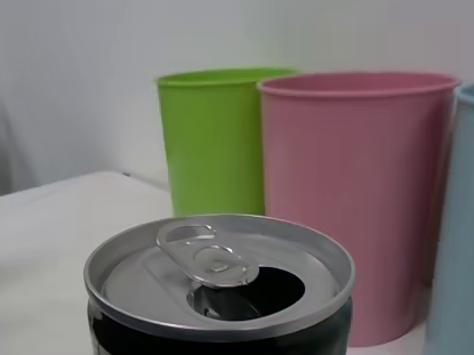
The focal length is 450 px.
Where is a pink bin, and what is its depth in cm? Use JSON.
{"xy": [370, 164], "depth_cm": 32.8}
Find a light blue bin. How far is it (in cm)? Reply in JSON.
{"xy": [462, 337], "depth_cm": 30.7}
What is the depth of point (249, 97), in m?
0.43
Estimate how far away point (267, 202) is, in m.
0.41
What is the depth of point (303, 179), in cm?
35.7
